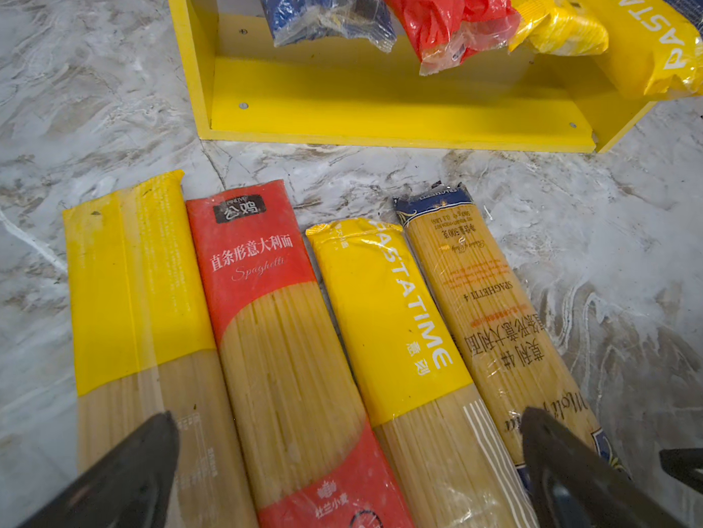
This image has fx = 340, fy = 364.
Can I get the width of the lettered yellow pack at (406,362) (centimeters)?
about 7.7 cm
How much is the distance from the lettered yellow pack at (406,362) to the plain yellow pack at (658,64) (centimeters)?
about 26.0 cm
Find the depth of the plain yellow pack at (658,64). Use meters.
about 0.237 m
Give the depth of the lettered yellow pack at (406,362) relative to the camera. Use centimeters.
about 24.0 cm
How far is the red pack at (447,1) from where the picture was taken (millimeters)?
about 214 mm
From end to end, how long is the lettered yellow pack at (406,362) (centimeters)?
about 14.3 cm
